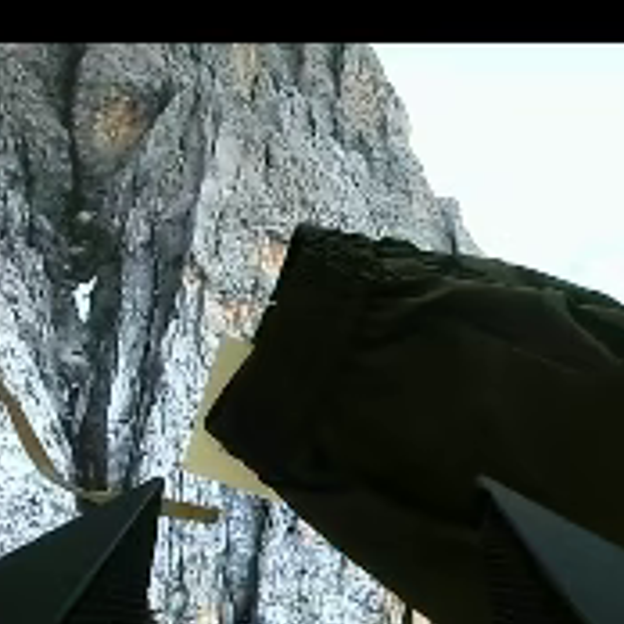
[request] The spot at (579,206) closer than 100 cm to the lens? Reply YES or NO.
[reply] YES
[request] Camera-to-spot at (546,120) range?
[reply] Somewhere near 63.5 cm.
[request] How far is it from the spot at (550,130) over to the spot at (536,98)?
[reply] Roughly 2.8 cm.
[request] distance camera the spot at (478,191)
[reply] About 61.4 cm from the camera.
